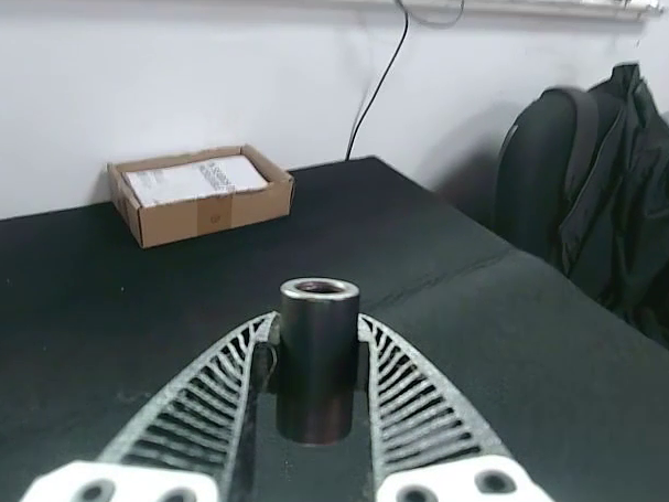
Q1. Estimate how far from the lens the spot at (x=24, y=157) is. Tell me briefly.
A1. The depth is 52.7 centimeters.

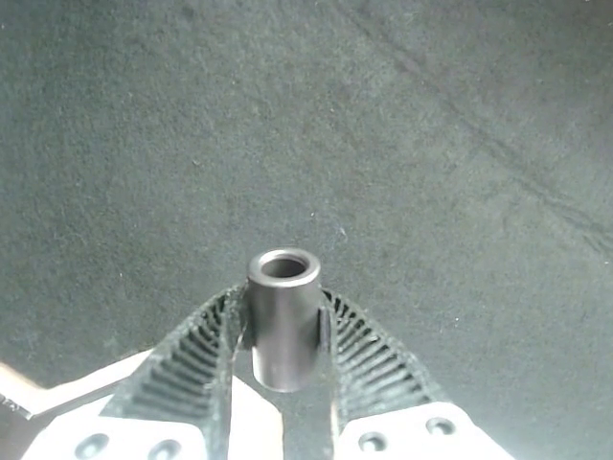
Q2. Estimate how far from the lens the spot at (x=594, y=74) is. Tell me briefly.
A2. The depth is 29.7 centimeters.

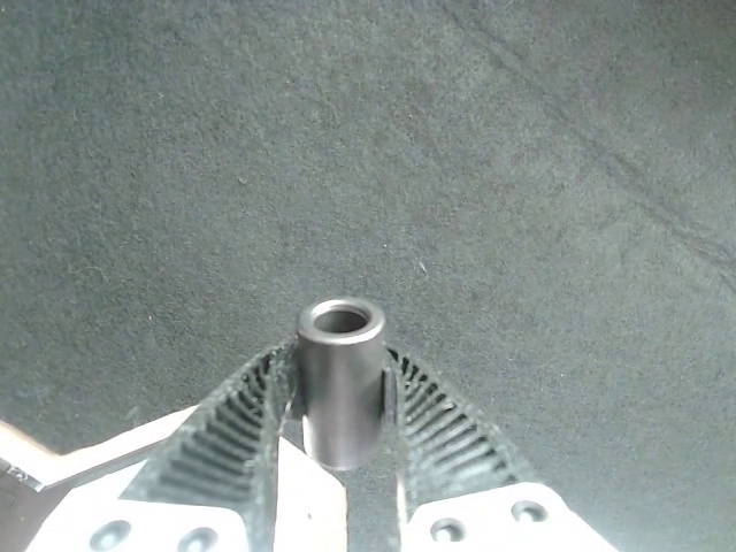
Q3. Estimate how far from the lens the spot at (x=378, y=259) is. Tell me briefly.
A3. The depth is 24.3 centimeters.

